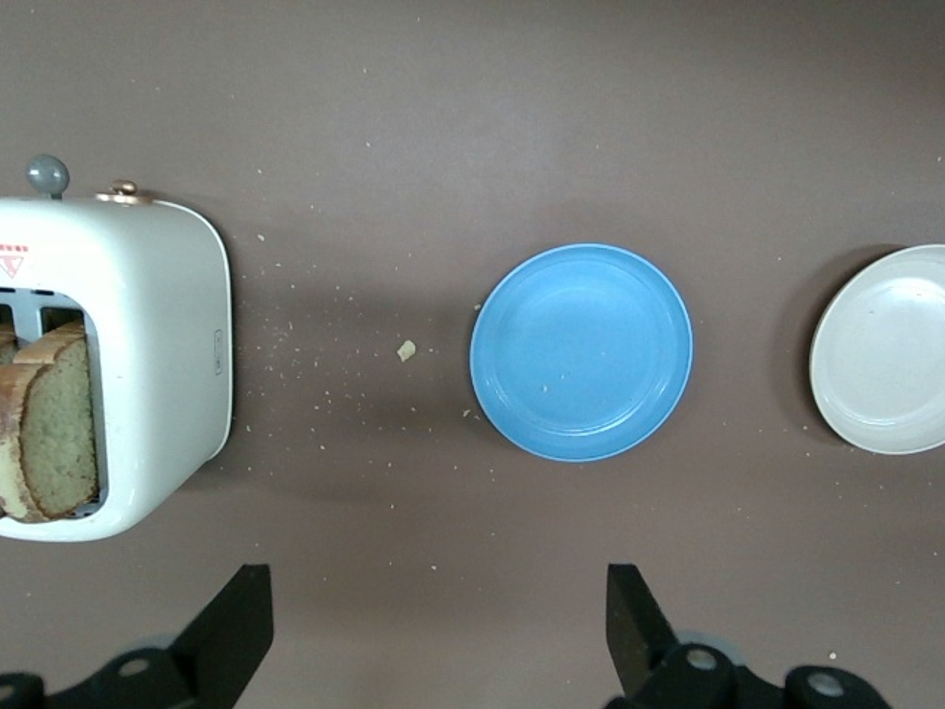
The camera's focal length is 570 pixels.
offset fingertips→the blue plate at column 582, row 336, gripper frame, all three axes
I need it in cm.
right: 10.5 cm, up: 5.4 cm and forward: 36.4 cm
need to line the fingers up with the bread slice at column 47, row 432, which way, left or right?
left
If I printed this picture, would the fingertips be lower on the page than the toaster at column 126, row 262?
yes
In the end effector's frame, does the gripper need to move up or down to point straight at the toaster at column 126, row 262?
up
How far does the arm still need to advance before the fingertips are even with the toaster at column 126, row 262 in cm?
19.0 cm
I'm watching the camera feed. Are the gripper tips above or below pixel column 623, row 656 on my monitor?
above
